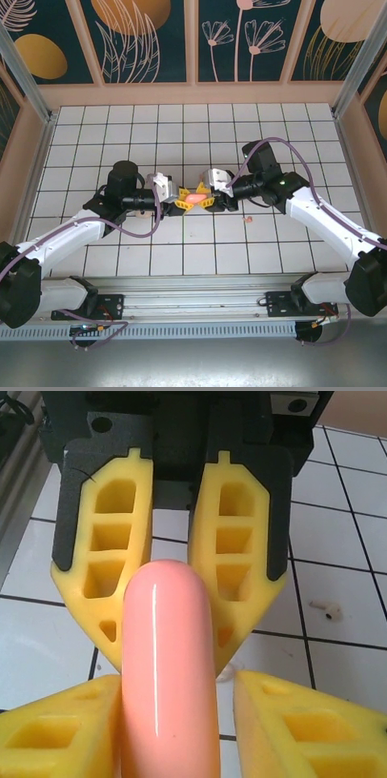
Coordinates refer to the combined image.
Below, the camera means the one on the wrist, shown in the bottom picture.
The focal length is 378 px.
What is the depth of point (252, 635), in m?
0.366
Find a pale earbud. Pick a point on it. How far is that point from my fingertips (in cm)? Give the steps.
Where the fingertips would meet: at (179, 692), depth ~ 9.3 cm
Pale earbud: at (330, 608), depth ~ 39.6 cm
Ahead = object depth - fingertip depth = 39.6 - 9.3 = 30.3 cm
Right of the fingertips ~ 16.6 cm
Down from the fingertips ~ 2.3 cm
Total distance = sqrt(ahead**2 + right**2 + down**2) = sqrt(30.3**2 + 16.6**2 + 2.3**2) = 34.6 cm
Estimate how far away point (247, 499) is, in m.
0.111
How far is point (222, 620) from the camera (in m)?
0.106
